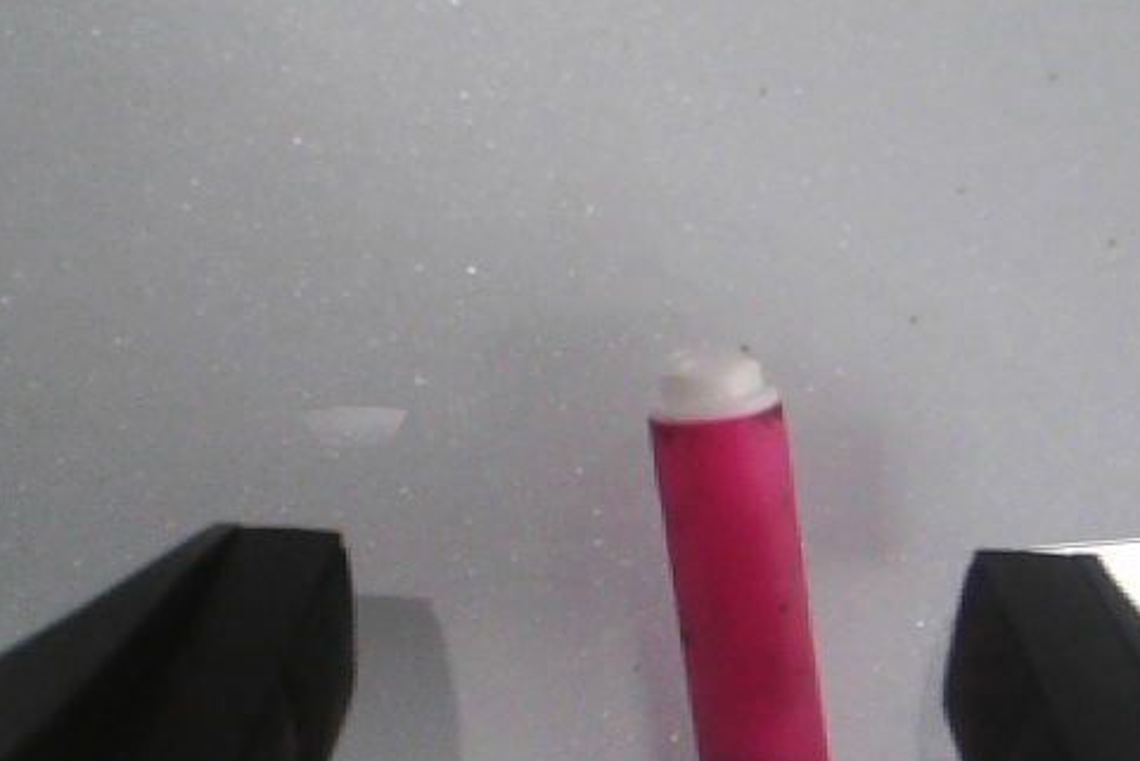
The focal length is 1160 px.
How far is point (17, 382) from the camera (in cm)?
13.9
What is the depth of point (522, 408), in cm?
14.2
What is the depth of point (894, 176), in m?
0.142
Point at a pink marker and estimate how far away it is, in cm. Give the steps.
Position in the image: (716, 423)
Edge pixels: (689, 678), (813, 661)
Apparent size = √((813 − 689)² + (678 − 661)²) = 125 px
True size ≈ 1.5 cm
Distance = focal length × true size / apparent size = 1160 × 1.5 / 125 = 13.9 cm
